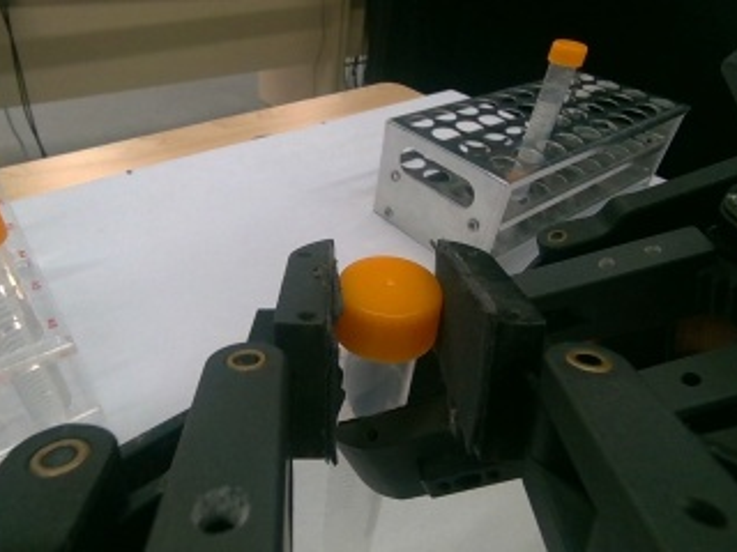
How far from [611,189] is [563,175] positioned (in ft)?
0.297

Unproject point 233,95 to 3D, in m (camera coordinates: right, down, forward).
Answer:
(-0.651, -0.871, 2.362)

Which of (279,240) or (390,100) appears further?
(390,100)

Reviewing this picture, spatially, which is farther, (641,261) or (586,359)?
(641,261)

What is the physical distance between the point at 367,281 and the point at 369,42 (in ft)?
5.059

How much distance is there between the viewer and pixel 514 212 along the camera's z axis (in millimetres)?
311

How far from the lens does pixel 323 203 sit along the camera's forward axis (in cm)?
38.8

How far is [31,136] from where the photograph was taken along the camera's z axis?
51.93 inches

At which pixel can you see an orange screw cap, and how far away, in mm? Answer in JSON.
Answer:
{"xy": [388, 309], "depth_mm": 94}

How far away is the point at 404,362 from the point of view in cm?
9.9

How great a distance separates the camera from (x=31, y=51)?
1.202 meters

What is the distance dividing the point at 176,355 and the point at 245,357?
20.7 cm

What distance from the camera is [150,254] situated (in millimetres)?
318

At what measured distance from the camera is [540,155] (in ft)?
1.042

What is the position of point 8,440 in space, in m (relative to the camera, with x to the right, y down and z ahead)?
(-0.132, 0.060, 0.173)

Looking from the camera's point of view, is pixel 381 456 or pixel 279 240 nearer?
pixel 381 456

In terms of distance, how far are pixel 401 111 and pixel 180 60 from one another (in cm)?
118.9

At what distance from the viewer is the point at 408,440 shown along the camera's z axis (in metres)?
0.103
